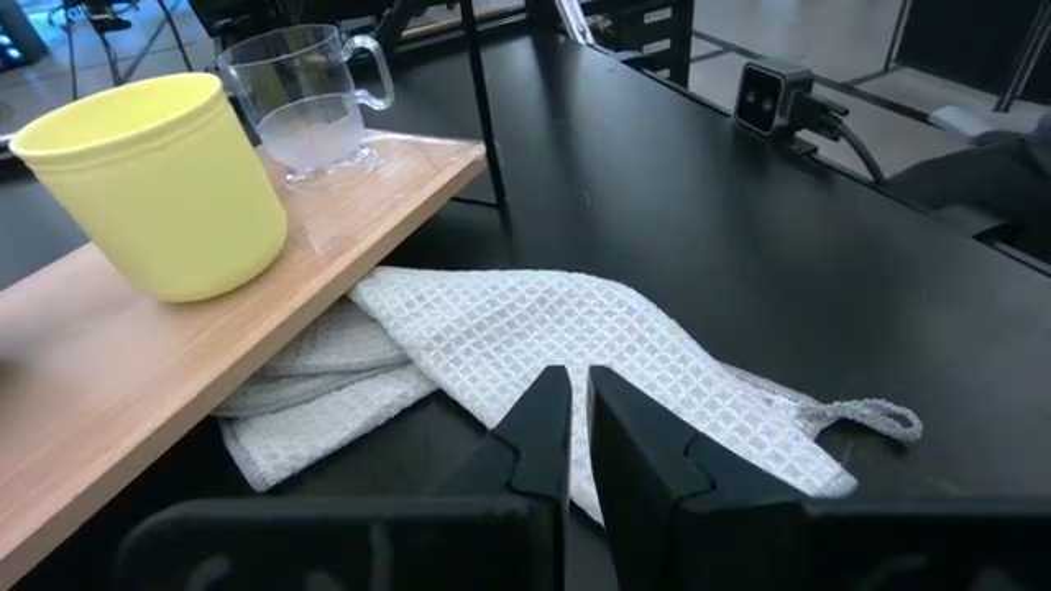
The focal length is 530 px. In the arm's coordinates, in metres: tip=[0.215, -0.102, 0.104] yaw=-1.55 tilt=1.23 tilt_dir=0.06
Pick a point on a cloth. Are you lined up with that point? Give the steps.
Cloth: at (483, 325)
Going straight down, the gripper lands: below the picture
Error right in the picture ≈ -0.044 m
Error up in the picture ≈ 0.122 m
Picture right, in the arm's axes = (cos(yaw), sin(yaw)) = (cos(-1.55), sin(-1.55)) = (0.021, -1.000)
Picture up, in the arm's axes = (-sin(yaw), cos(yaw)) = (1.000, 0.021)
Move = error right × picture right + error up × picture up = -0.044 × (0.021, -1.000) + 0.122 × (1.000, 0.021) = (0.121, 0.047) m
New position = tip + move = (0.215, -0.102) + (0.121, 0.047) = (0.336, -0.055) m
Distance to move = √(0.121² + 0.047²) = 0.130 m
Lined up (within 0.02 m)? 0.130 ≥ 0.02, so no
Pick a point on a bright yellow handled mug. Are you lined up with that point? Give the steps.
Bright yellow handled mug: at (140, 156)
Going straight down, the gripper lands: below the picture
Error right in the picture ≈ -0.175 m
Error up in the picture ≈ 0.139 m
Picture right, in the arm's axes = (cos(yaw), sin(yaw)) = (cos(-1.55), sin(-1.55)) = (0.021, -1.000)
Picture up, in the arm's axes = (-sin(yaw), cos(yaw)) = (1.000, 0.021)
Move = error right × picture right + error up × picture up = -0.175 × (0.021, -1.000) + 0.139 × (1.000, 0.021) = (0.135, 0.178) m
New position = tip + move = (0.215, -0.102) + (0.135, 0.178) = (0.350, 0.076) m
Distance to move = √(0.135² + 0.178²) = 0.223 m
Lined up (within 0.02 m)? 0.223 ≥ 0.02, so no
